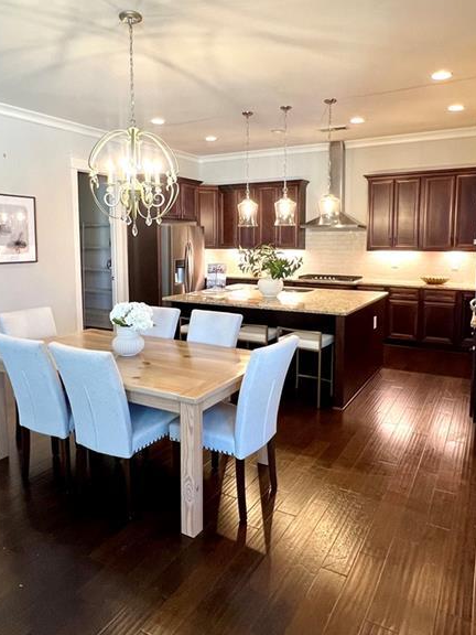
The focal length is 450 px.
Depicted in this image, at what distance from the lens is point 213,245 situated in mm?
7806

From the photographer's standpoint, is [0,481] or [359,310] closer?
[0,481]

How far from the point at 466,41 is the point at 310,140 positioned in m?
3.57

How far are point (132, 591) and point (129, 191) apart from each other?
222cm

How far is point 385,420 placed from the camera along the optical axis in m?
3.83

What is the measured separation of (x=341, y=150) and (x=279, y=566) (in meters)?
5.95

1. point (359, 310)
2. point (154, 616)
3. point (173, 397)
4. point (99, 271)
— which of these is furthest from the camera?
point (99, 271)

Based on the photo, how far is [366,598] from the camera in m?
2.01

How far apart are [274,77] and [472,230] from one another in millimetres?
3485

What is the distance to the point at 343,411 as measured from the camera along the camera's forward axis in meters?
4.02

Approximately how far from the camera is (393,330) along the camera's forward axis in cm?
627

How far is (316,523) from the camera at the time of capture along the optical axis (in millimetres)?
2493

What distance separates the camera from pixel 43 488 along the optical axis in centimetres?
282

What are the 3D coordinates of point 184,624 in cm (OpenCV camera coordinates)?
(-21, 119, 187)

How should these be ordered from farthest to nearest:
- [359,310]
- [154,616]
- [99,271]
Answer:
1. [99,271]
2. [359,310]
3. [154,616]

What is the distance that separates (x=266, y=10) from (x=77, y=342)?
8.31 ft

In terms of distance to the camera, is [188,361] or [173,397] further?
[188,361]

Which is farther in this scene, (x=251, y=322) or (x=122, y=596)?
(x=251, y=322)

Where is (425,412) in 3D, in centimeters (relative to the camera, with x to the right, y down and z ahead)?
(161, 81, 399)

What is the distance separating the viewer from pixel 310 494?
2756 millimetres

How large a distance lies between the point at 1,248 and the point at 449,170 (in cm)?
553

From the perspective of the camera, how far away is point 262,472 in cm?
300

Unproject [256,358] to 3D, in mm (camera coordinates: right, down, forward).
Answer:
(88, 196, 2229)
